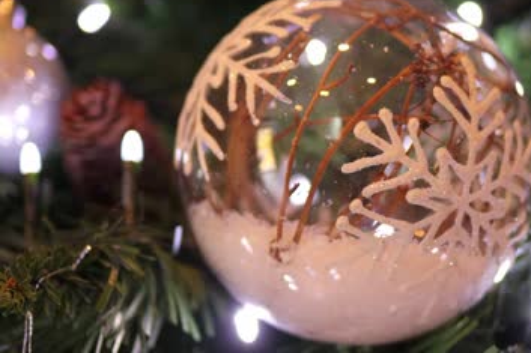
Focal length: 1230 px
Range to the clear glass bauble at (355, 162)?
0.266 meters
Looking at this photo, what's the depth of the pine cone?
0.346 meters
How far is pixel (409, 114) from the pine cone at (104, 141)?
0.112 meters
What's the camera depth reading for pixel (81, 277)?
0.295 meters
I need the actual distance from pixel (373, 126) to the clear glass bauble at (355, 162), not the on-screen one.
0.009 meters
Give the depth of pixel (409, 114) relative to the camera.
0.271 meters
